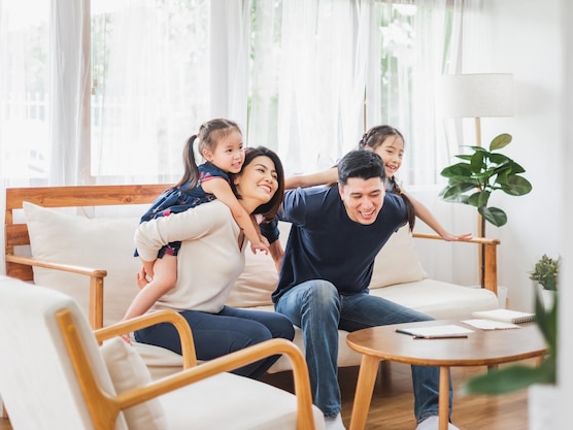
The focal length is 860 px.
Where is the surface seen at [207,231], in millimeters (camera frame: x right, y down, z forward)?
(-266, 56, 2898)

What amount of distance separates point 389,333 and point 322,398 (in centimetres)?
32

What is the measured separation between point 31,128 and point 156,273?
1.08 metres

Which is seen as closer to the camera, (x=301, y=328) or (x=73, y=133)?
(x=301, y=328)

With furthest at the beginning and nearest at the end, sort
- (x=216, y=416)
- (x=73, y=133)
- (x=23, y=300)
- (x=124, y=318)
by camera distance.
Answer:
1. (x=73, y=133)
2. (x=124, y=318)
3. (x=216, y=416)
4. (x=23, y=300)

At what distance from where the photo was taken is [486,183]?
4538mm

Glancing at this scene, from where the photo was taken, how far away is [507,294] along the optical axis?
5254mm

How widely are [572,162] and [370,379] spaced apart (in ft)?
6.80

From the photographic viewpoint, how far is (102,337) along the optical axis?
7.43ft

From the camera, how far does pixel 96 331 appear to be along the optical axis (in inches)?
89.7

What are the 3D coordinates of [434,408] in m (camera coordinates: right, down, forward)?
(0.50, 0.65, 2.87)

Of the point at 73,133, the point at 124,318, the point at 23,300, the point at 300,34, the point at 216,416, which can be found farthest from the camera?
the point at 300,34

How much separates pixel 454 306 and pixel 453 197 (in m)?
1.00

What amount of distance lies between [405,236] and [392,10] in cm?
139

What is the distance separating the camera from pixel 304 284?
123 inches

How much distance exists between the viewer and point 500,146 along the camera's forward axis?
4.55 meters

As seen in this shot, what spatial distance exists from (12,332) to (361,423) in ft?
4.20

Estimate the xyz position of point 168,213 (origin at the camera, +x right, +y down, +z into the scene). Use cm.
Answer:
(-40, 0, 292)

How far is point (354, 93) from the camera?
4.62 m

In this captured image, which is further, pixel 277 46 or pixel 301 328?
pixel 277 46

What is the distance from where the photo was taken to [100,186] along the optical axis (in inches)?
144

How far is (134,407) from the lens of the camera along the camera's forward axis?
5.96 ft

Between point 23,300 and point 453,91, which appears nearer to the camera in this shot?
point 23,300
